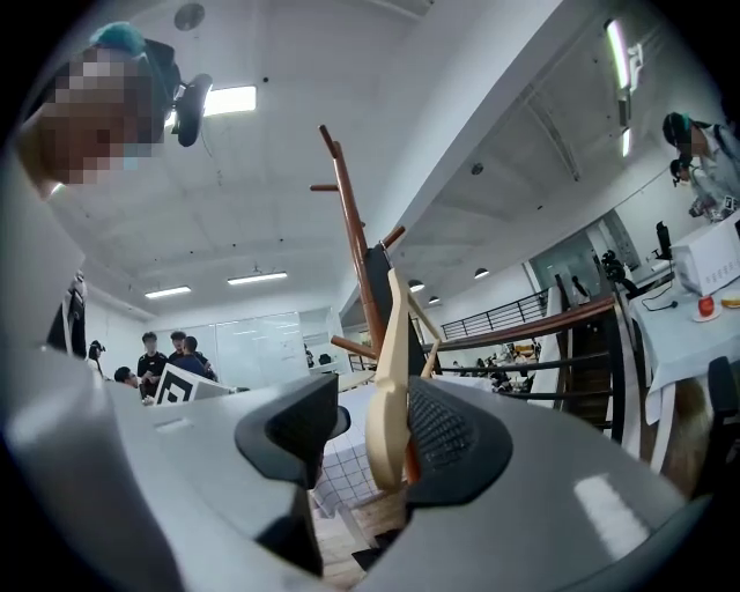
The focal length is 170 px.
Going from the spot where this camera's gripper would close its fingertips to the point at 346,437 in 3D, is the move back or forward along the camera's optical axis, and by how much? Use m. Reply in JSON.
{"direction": "forward", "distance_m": 0.548}

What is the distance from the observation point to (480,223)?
4118mm

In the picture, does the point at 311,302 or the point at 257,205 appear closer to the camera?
the point at 257,205

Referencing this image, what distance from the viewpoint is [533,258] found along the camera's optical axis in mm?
4554

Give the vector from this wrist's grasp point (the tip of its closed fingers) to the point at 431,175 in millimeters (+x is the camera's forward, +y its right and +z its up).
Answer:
(1013, 437, 918)

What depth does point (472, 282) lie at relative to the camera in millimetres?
6321

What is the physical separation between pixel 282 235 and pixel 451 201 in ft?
12.119

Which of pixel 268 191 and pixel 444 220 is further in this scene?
pixel 444 220

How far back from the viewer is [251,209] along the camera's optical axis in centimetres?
259.3

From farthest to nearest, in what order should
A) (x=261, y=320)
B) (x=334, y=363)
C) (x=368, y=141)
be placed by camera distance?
1. (x=334, y=363)
2. (x=261, y=320)
3. (x=368, y=141)

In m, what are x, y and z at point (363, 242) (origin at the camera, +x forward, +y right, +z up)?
(0.324, -0.019, 0.094)

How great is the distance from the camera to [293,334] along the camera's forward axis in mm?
4113

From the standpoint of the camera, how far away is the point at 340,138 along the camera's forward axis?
179.9 centimetres

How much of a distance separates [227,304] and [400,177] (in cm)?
494.4

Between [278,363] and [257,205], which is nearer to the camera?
[257,205]

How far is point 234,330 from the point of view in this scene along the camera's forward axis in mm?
3609

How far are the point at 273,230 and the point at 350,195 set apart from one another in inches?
145.28

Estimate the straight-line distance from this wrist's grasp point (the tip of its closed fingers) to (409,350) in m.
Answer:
0.150

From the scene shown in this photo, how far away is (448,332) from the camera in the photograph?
7242mm

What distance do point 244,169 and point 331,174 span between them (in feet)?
4.323

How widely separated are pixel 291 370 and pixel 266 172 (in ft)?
13.352

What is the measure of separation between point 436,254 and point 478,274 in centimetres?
174.5

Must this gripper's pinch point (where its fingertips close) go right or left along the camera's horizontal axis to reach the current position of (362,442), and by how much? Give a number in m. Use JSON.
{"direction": "left", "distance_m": 0.040}

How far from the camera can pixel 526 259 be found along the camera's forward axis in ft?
15.812

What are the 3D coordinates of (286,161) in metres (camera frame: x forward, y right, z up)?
(2.003, -1.253, 1.870)

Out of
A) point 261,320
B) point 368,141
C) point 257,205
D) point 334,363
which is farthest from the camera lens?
point 334,363

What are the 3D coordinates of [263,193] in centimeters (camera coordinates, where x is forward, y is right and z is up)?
(238.0, -182.7, 162.3)
